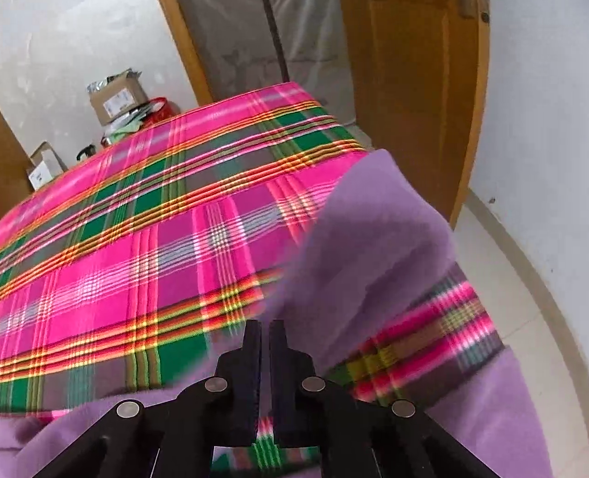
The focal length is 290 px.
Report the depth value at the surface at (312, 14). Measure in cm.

115.5 centimetres

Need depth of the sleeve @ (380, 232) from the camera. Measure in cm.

18.9 centimetres

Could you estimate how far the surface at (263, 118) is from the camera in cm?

37.2 centimetres

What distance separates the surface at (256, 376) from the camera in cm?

8.2 centimetres

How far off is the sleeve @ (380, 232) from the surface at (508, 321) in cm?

93.9 centimetres

